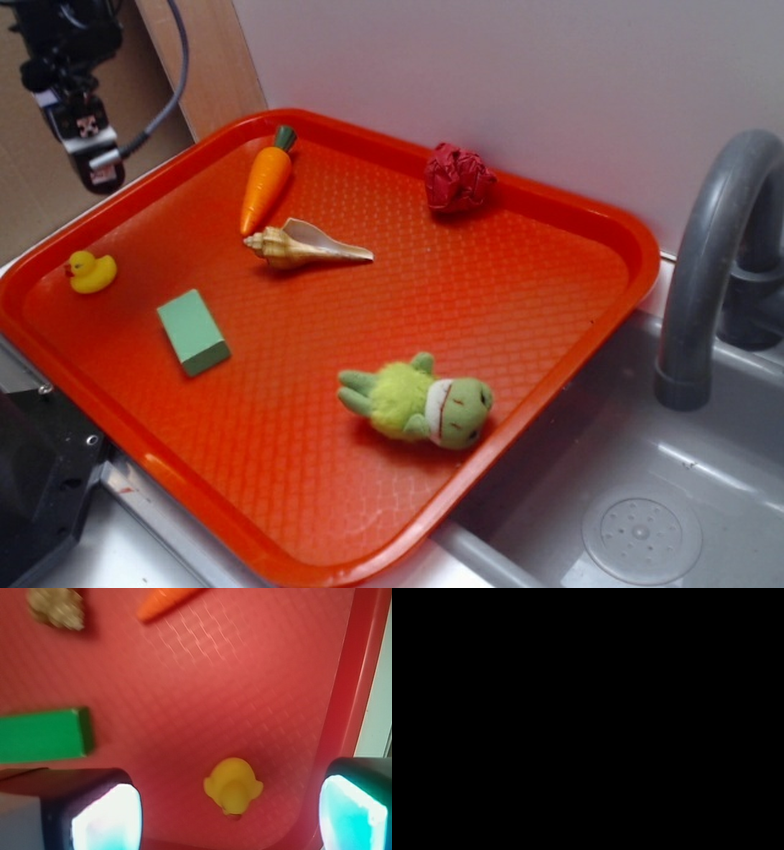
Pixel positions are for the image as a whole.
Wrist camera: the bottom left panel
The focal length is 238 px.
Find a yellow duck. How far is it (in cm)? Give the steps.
Pixel: (233, 786)
Opposite edges: (216, 803), (251, 767)
Apparent size = √((251 - 216)² + (803 - 767)²) = 50 px
True size ≈ 3.1 cm
Depth = focal length · true size / apparent size = 238 · 3.1 / 50 = 14.8 cm
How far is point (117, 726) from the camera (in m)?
0.149
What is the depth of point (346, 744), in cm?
14.7
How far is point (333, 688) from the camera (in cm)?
15.7
